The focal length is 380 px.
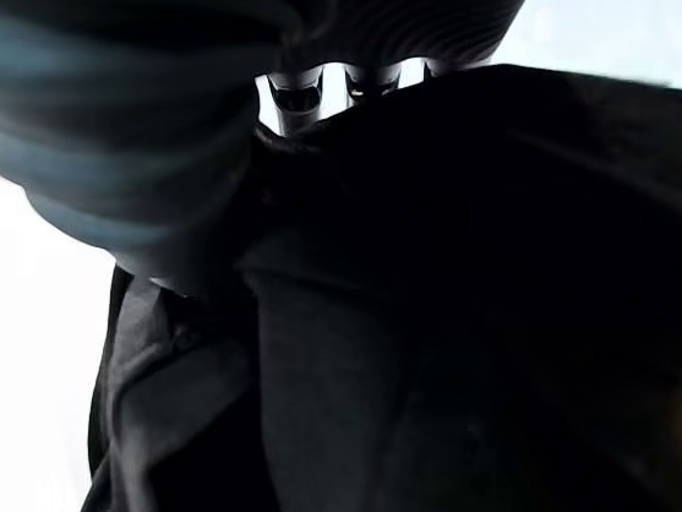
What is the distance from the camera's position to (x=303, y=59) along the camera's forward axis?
0.077 metres

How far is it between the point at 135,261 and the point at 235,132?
0.109ft

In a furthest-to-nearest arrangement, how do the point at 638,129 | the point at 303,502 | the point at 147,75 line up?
the point at 638,129 → the point at 303,502 → the point at 147,75

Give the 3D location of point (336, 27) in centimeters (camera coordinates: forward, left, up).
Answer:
(6.9, 0.1, 4.0)

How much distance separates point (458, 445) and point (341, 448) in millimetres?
21

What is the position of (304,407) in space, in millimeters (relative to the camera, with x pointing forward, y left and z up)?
(73, 7, -29)

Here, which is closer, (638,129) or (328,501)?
(328,501)

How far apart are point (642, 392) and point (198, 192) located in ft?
0.303

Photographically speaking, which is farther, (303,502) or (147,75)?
(303,502)

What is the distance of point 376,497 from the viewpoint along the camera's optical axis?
0.214ft

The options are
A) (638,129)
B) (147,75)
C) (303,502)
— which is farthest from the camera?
(638,129)

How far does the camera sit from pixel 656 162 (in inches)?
4.28

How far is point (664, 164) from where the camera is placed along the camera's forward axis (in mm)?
109

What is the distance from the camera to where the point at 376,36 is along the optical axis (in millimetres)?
76

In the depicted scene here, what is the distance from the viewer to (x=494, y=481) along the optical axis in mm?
66

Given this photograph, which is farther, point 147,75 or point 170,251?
point 170,251

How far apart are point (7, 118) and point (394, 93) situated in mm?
82

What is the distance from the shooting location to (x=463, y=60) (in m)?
0.092

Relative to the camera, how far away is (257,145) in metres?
0.087

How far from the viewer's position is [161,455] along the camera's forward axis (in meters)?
0.070

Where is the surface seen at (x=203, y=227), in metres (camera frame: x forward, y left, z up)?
(0.073, 0.026, 0.005)

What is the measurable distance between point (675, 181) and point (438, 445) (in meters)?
0.098

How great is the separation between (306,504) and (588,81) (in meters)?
0.138
